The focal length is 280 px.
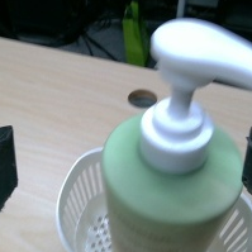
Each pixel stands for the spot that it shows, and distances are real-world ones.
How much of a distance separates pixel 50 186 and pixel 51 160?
0.145 ft

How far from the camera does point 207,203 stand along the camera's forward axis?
0.134 meters

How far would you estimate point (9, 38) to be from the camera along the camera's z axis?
1.595m

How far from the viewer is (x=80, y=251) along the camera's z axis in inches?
10.89

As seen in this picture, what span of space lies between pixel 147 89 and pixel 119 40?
1498 mm

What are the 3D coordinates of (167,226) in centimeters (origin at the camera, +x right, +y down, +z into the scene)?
(1.9, 4.7, 13.2)

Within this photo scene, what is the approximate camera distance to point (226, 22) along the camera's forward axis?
3.675ft

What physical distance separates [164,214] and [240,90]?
414 mm

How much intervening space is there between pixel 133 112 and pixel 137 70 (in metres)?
0.118

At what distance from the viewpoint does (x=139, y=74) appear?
529 millimetres

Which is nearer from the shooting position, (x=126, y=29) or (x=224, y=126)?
(x=224, y=126)

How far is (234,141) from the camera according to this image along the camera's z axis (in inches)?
16.23

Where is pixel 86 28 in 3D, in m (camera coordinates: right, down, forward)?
(-0.285, -0.704, 1.962)

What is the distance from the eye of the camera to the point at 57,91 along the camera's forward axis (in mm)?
494

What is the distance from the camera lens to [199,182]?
13.9 cm

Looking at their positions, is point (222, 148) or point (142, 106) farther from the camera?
point (142, 106)

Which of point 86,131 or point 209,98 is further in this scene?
point 209,98
